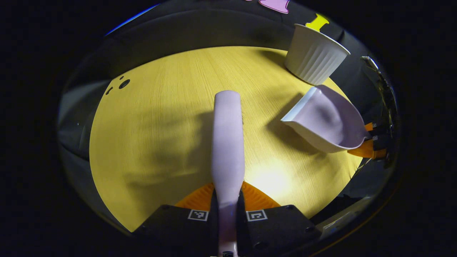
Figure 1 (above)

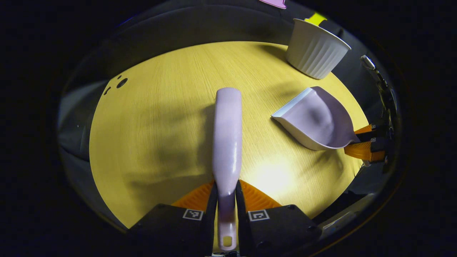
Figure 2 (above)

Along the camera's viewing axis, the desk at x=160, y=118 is 20.5cm out.
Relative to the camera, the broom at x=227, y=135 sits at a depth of 13.4cm.
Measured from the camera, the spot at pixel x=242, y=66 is 28.1cm away.
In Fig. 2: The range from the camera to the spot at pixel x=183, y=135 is 19.7cm.
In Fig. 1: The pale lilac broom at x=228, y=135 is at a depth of 10.9cm.
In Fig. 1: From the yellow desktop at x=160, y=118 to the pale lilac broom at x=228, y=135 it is 18.2cm.
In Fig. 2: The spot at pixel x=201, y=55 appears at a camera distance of 29.0cm.
